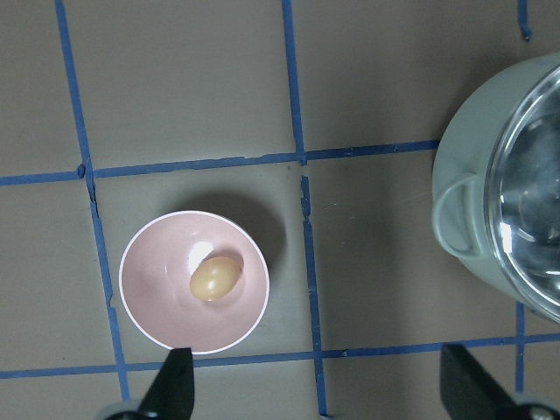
how much left or right till im lined up with the egg
87 millimeters to the left, roughly.
What forward distance along the gripper's axis separates the fingertips from the egg?
About 270 millimeters along the axis.
